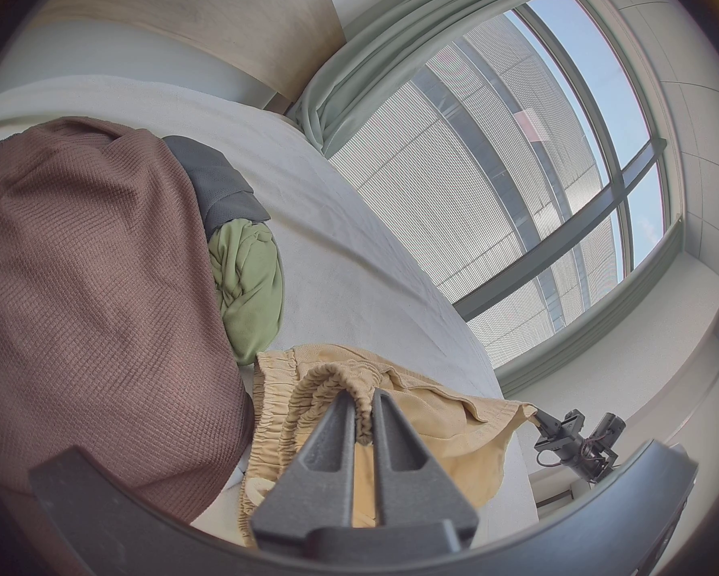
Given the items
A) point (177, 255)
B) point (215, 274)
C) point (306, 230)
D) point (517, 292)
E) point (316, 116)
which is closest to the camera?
point (177, 255)

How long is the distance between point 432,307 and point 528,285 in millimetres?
1032

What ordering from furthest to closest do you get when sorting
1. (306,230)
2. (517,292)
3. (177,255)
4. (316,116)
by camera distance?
(517,292)
(316,116)
(306,230)
(177,255)

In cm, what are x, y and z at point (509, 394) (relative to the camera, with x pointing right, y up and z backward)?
(138.9, -99.1, -155.5)

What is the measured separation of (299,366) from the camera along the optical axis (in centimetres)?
16.0

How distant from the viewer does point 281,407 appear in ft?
0.404

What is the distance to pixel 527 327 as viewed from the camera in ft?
4.524

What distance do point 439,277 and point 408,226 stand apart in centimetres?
41.9

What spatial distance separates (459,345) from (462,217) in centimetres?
76.6

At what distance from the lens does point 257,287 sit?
158mm

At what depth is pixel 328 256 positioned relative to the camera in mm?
358

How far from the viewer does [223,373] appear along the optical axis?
118 millimetres

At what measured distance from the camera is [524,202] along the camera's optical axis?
1.012 meters

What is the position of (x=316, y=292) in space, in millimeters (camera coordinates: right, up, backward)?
(-58, -6, -282)

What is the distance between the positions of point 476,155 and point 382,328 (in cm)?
112.1

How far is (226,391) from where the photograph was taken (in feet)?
0.372

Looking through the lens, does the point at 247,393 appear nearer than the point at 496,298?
Yes

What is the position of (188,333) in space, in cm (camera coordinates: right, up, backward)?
(-10.6, -2.9, -10.6)

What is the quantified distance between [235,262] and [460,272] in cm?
139.9

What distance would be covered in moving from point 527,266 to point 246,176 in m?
1.562

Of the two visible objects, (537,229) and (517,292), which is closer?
(537,229)

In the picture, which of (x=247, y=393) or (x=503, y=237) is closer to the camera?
(x=247, y=393)

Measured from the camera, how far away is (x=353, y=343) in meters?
0.279
